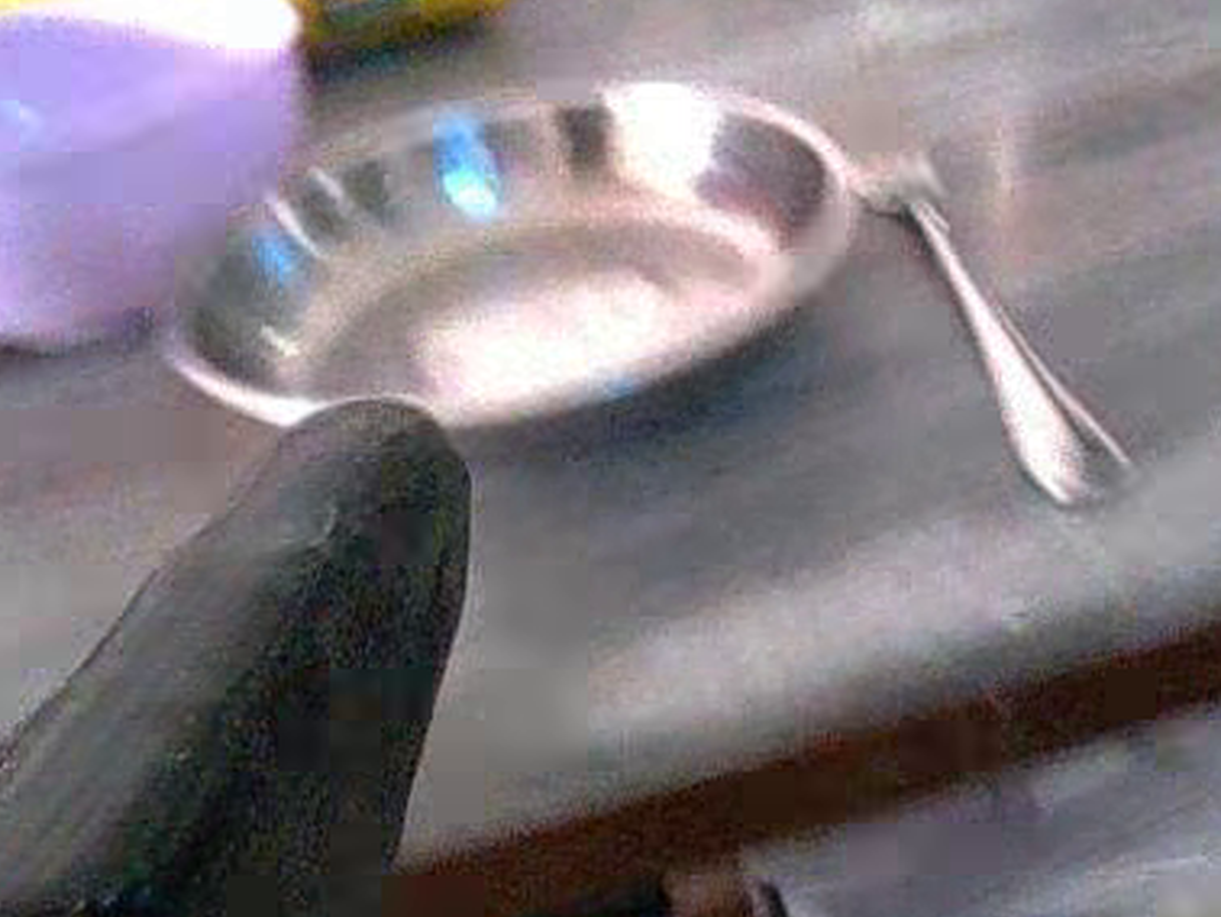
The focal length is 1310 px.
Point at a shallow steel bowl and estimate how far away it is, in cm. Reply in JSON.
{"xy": [518, 250], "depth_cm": 33.5}
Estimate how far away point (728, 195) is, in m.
0.33
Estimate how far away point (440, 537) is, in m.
0.10
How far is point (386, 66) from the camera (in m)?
0.50
